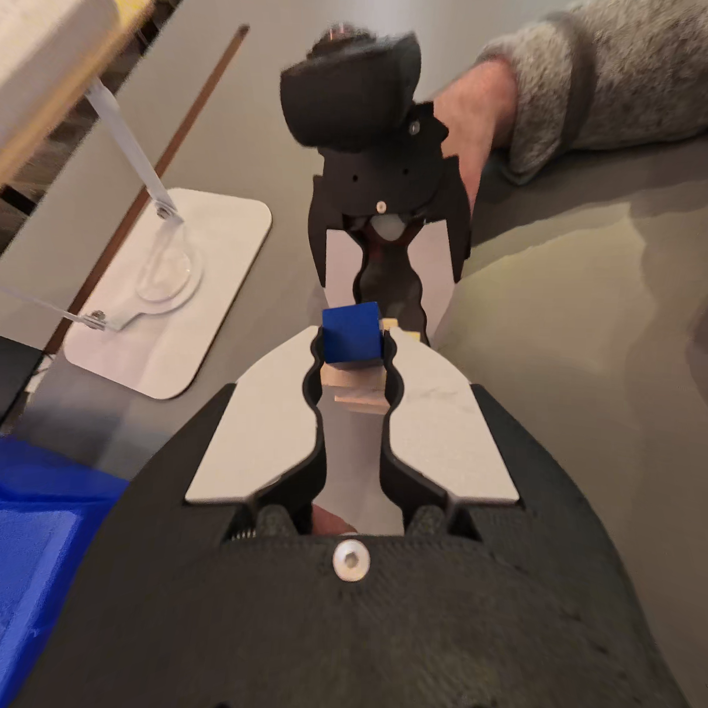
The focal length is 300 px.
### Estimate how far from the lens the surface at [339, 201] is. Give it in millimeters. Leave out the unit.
187

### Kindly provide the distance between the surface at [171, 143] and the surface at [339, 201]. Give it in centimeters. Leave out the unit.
35.7

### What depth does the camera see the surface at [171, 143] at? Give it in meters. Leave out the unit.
0.390

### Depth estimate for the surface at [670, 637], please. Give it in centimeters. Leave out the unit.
16.5

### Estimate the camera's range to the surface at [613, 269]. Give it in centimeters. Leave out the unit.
23.3

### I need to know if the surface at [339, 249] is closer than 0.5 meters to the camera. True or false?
true

